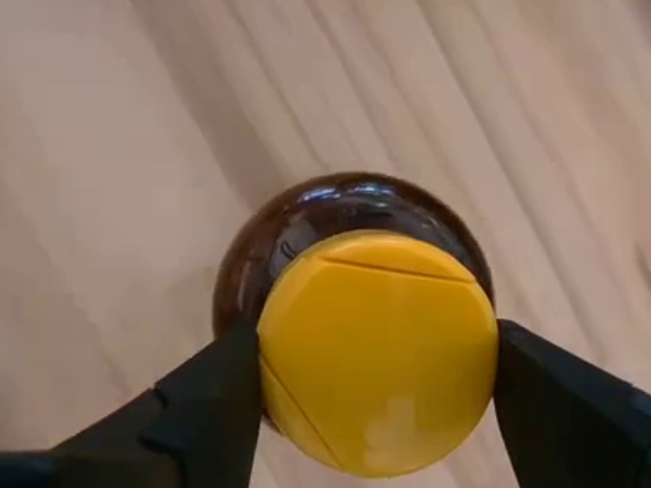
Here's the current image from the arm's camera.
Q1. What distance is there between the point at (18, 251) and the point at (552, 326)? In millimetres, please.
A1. 321 millimetres

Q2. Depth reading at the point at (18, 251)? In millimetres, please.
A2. 305 millimetres

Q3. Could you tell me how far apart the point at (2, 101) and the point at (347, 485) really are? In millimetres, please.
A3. 303 millimetres

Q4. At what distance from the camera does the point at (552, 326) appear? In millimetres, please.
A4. 319 millimetres

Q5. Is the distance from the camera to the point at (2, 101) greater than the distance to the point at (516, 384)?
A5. yes

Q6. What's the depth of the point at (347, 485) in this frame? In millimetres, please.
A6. 318 millimetres

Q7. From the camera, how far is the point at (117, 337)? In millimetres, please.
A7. 309 millimetres

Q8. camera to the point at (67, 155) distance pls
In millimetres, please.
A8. 304 millimetres

